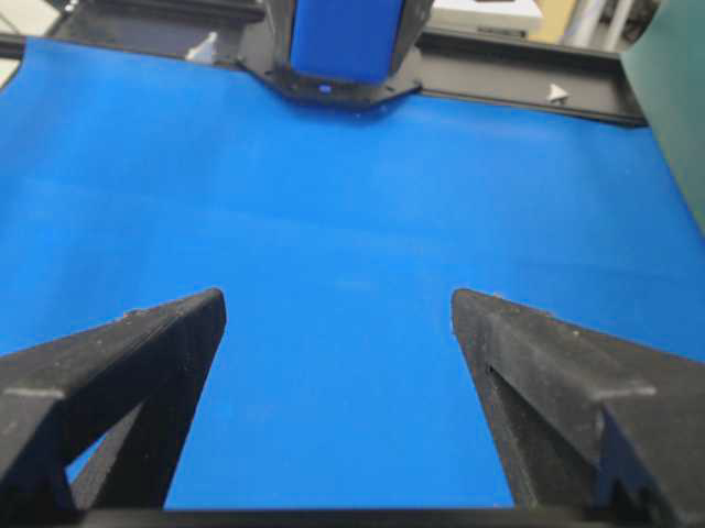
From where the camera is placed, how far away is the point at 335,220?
611 mm

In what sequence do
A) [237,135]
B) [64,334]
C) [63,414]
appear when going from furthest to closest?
[237,135] > [64,334] > [63,414]

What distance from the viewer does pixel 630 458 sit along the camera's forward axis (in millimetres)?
86

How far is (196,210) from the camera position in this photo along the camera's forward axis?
1.941 ft

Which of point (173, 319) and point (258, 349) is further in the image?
point (258, 349)

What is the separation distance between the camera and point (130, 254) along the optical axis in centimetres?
54.1

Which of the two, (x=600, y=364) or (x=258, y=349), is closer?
(x=600, y=364)

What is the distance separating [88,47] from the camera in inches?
29.76

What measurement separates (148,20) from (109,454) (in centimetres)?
81.9

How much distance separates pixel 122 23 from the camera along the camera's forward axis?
0.831 m

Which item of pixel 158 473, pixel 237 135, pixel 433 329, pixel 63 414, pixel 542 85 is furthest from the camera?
pixel 542 85

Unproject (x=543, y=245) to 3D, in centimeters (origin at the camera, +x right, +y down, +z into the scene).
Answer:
(17.1, -2.4, 62.6)

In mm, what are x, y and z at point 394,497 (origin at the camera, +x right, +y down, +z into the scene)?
(28, 134, 427)

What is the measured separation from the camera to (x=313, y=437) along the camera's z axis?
44.8 cm

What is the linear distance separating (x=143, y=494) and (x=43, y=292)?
0.423 metres

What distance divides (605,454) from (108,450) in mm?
80

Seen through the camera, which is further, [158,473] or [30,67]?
[30,67]

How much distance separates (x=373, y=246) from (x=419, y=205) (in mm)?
77

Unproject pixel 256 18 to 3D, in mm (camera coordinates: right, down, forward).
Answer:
(-111, -310, 870)

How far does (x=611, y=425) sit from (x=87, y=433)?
2.66 inches

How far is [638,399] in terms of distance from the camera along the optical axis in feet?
0.301

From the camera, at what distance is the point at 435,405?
1.583 ft

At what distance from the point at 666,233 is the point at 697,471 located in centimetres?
64.3
